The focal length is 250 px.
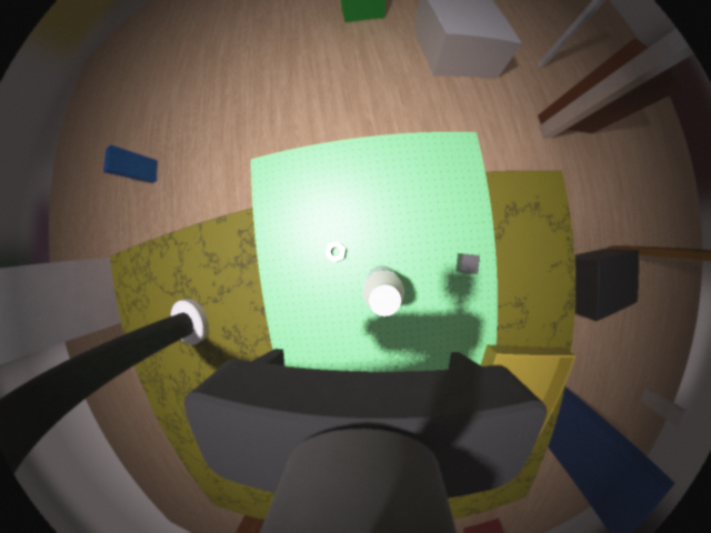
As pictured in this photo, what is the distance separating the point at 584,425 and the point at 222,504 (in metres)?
1.80

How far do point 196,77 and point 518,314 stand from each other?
2.27 m

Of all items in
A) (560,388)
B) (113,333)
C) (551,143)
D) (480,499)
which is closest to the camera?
(560,388)

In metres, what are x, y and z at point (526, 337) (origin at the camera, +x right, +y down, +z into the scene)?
(0.308, 0.128, 0.365)

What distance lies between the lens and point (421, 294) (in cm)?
37.3

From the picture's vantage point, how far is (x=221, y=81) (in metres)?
1.19

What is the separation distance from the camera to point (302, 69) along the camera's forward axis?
3.772 feet

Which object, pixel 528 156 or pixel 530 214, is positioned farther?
pixel 528 156

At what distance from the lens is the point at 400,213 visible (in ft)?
1.20

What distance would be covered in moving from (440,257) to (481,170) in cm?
16.1

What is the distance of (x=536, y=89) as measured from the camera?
102.7 cm

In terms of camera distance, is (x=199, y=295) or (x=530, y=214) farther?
(x=199, y=295)

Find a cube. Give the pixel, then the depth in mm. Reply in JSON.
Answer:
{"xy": [468, 263], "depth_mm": 336}

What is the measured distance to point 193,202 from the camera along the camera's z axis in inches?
50.09

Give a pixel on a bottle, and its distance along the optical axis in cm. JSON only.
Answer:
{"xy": [383, 293], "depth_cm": 23.7}

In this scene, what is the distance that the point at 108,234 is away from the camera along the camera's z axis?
1.38 m

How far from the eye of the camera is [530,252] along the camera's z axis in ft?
1.16

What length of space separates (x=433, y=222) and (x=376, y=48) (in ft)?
4.80

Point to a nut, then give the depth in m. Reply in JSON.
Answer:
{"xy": [330, 249], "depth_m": 0.366}

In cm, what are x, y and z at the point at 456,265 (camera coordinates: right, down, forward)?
(15.6, -0.1, 36.5)
